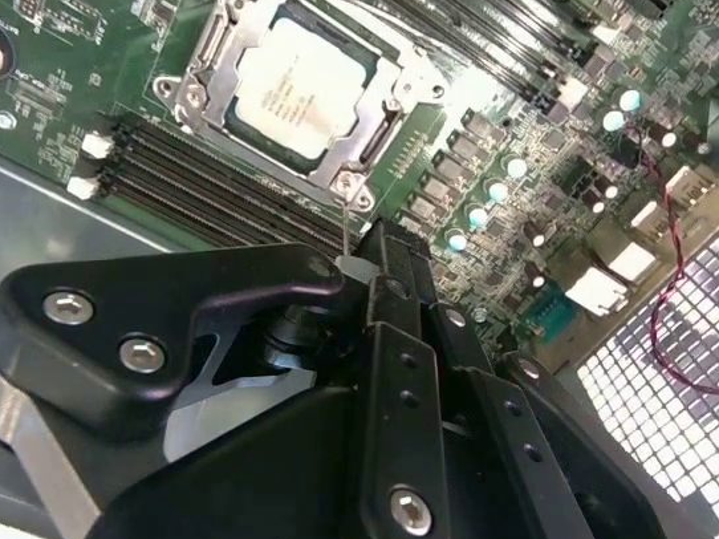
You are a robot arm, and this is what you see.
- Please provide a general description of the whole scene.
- A black mechanical gripper with several metal screws extends over a green computer circuit board. The board carries a processor in a metal frame, long dark slots and many small electronic components. A twisted red and dark wire and a perforated metal panel are visible on the right.
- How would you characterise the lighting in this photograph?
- The scene is brightly lit, with strong reflections on some of the metal and pale surfaces.
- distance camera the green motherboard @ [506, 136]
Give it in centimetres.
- 22.4 cm
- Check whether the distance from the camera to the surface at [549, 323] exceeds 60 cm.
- No
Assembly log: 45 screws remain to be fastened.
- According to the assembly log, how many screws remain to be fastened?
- 45 screws
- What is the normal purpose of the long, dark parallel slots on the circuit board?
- They are normally used to hold memory modules.
